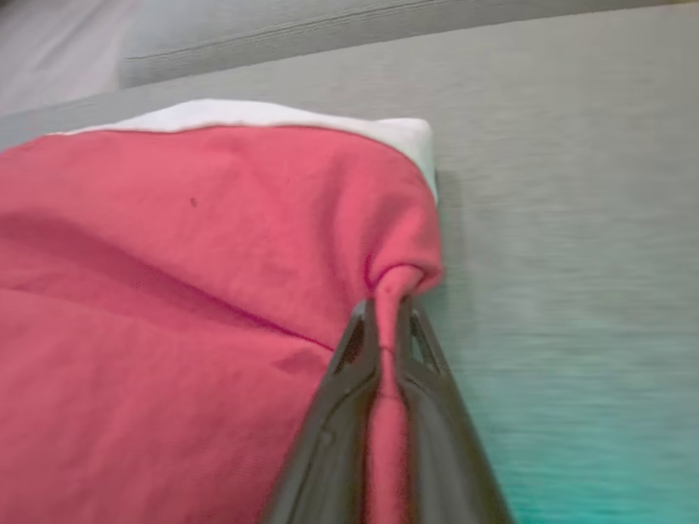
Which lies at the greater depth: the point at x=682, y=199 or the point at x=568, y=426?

The point at x=682, y=199, by depth.

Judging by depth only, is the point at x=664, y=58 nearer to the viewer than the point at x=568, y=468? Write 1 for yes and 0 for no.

0

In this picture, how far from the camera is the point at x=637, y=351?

Roughly 4 inches from the viewpoint.

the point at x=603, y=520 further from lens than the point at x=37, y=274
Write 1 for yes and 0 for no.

0

